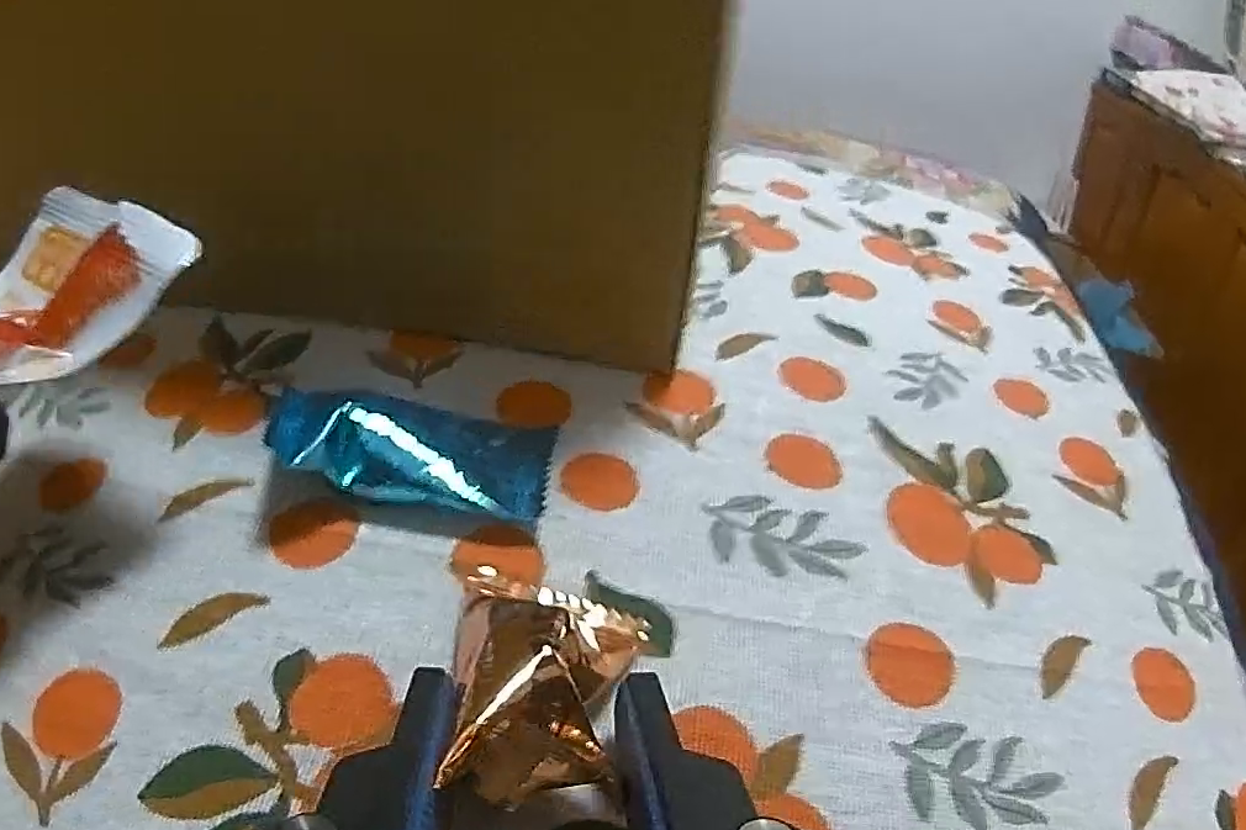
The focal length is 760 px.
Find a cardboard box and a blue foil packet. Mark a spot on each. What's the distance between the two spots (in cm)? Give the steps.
Cardboard box: at (452, 125), depth ≈ 16.9 cm
Blue foil packet: at (376, 448), depth ≈ 16.4 cm
Gap in the image plane ≈ 8.1 cm
Depth gap = 16.9 - 16.4 = 0.5 cm
Straight-line distance = sqrt(gap in the image plane^2 + depth gap^2) = sqrt(8.1^2 + 0.5^2) = 8.1 cm
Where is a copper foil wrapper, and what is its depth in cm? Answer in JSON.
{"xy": [540, 659], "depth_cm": 11.5}
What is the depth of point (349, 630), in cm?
14.6
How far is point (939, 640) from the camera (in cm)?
14.3
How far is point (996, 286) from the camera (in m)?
0.27
